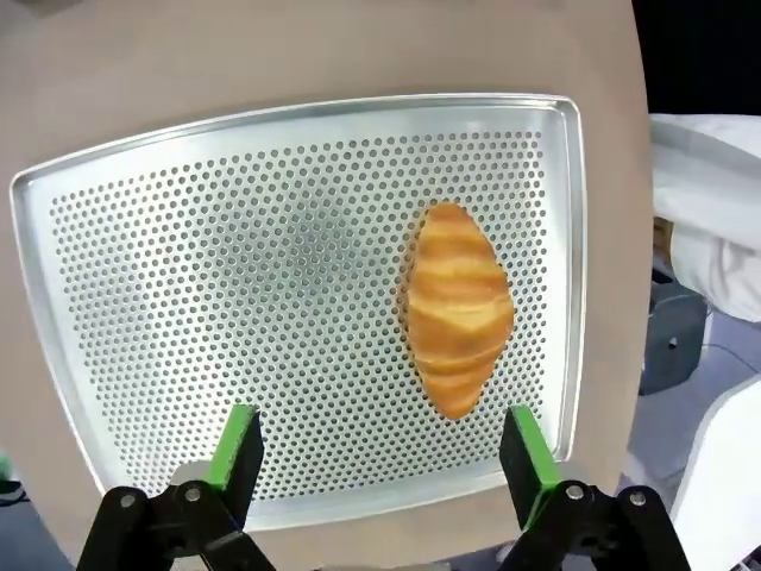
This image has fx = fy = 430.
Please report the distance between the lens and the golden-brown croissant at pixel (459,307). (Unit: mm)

246 mm

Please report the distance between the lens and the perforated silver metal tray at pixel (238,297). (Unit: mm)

270 mm

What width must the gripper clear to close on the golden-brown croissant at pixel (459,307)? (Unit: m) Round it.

0.07 m

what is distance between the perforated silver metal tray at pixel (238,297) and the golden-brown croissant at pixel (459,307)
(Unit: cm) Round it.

14 cm

